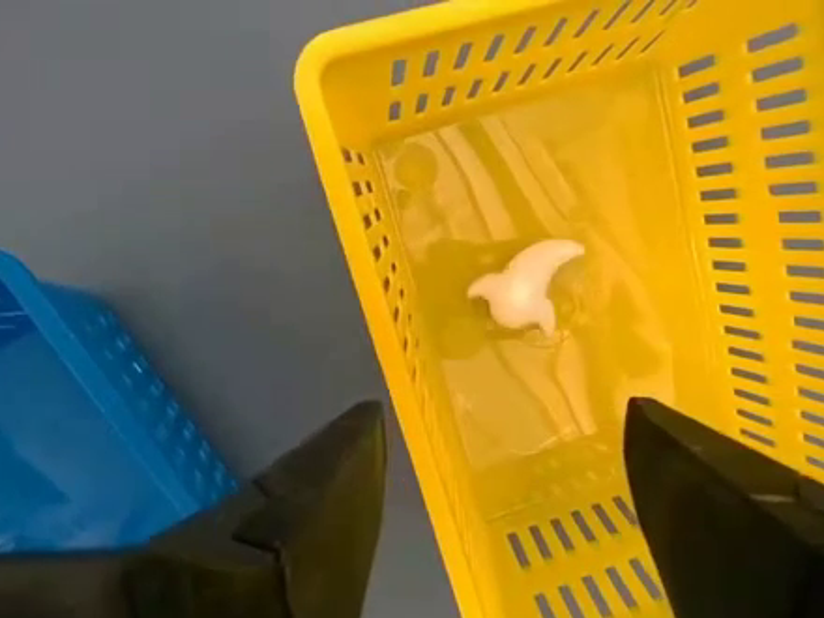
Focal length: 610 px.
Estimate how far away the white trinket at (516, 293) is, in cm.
17.2
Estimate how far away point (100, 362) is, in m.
0.115
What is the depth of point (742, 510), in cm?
7.1
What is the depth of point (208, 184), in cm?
16.2
